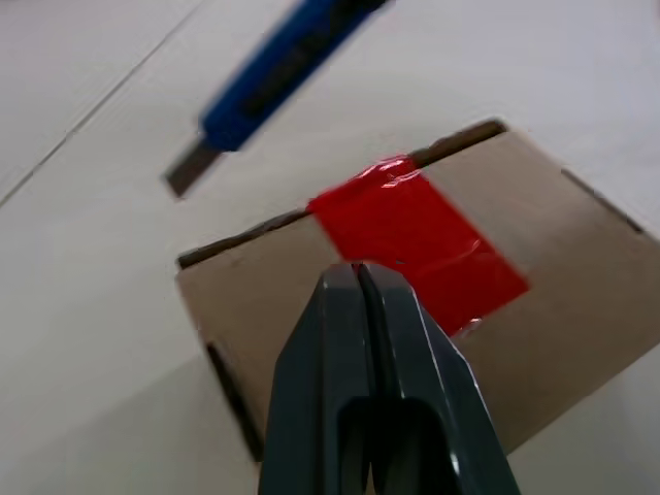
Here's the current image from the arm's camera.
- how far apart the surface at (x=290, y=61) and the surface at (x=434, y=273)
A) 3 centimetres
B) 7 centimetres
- B)
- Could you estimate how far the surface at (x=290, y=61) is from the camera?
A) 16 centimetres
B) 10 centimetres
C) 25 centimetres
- B)
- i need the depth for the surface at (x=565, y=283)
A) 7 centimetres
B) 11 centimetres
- B)
